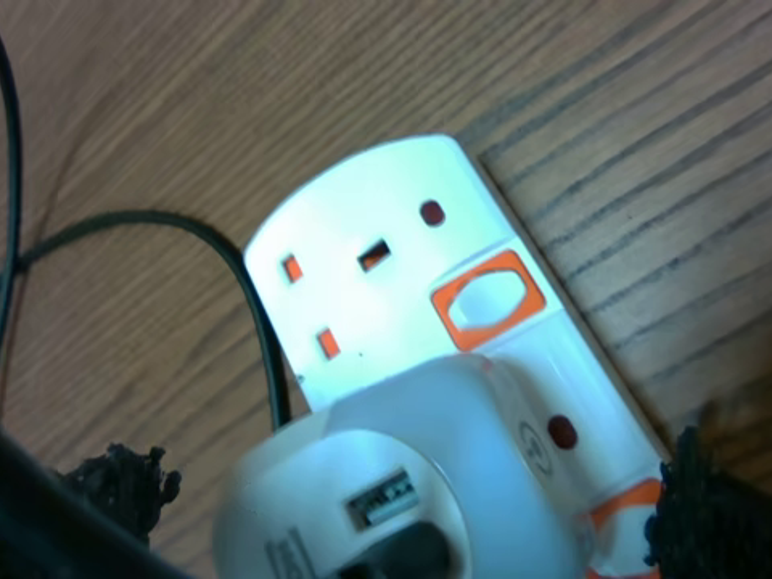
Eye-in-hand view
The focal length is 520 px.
From the fingertips, the distance to the orange switch near 484,306 comes to 1.6 inches.
From the fingertips, the distance to the white adapter near 370,481 comes to 0.5 inches.
From the fingertips, the distance to the socket near 385,192 comes to 2.6 inches.
